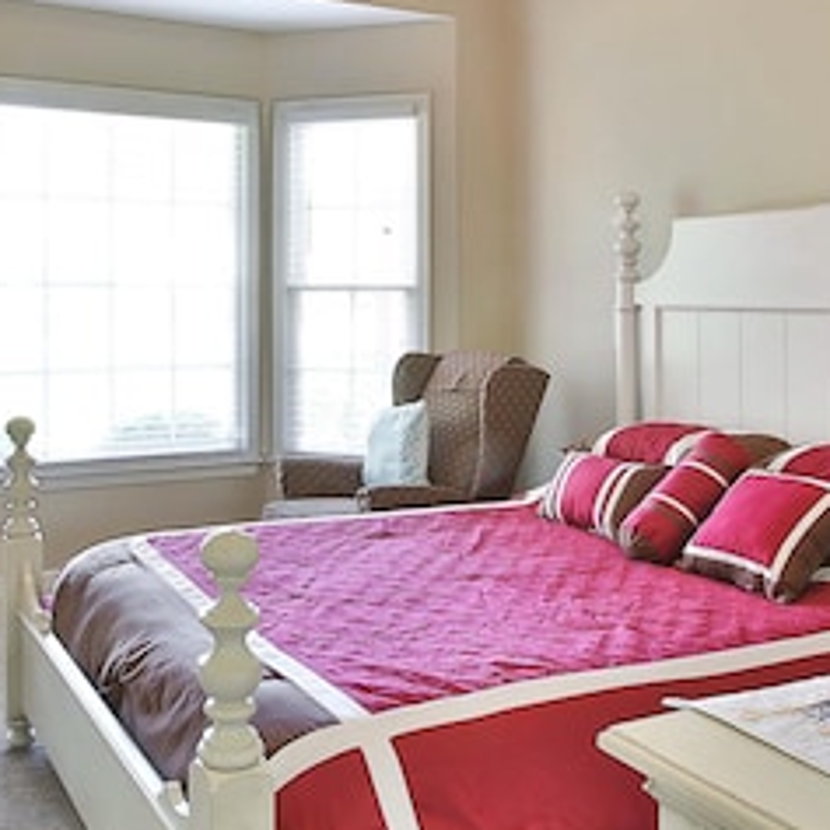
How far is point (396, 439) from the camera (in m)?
4.04
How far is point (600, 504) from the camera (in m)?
3.02
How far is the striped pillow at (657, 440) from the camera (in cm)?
331.0
